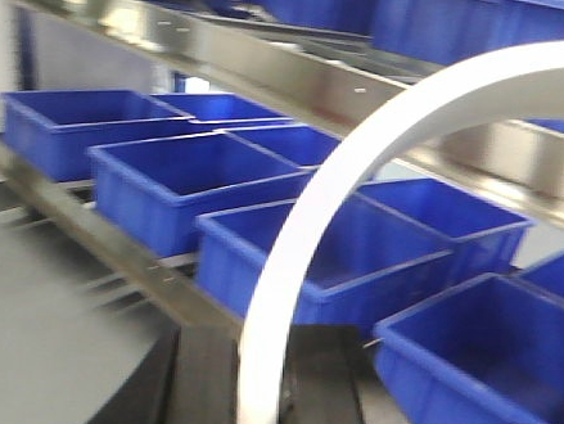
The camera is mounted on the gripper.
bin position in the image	519,383
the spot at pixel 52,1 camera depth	1.4 m
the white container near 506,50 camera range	not in this picture
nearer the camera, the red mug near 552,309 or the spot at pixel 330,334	not visible
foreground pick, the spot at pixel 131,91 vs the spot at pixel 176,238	the spot at pixel 176,238
